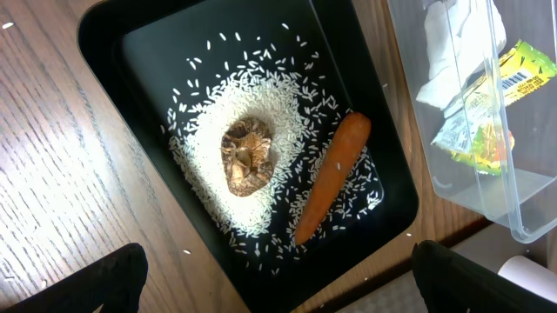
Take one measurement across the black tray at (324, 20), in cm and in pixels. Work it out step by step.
Real size ≈ 19.6 cm
Edge pixels: (163, 177), (365, 45)
Size in pixels = √((365 - 163)² + (177 - 45)²) = 241 px
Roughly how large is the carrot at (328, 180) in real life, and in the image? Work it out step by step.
Real size ≈ 13.5 cm
Edge pixels: (297, 243), (362, 114)
Size in pixels = √((362 - 297)² + (243 - 114)²) = 144 px
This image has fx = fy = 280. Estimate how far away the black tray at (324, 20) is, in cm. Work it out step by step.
Distance from the camera = focal length · real size / size in pixels = 280 · 19.6 / 241 = 22.8 cm
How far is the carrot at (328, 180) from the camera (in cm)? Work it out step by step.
Distance from the camera = focal length · real size / size in pixels = 280 · 13.5 / 144 = 26.2 cm
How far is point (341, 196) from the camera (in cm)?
29.0
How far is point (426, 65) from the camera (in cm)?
26.6
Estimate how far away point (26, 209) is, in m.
0.210
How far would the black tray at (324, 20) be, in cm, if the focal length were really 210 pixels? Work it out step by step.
Distance from the camera = focal length · real size / size in pixels = 210 · 19.6 / 241 = 17.1 cm
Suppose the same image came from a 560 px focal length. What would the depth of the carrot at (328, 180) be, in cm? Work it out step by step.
Distance from the camera = focal length · real size / size in pixels = 560 · 13.5 / 144 = 52.5 cm
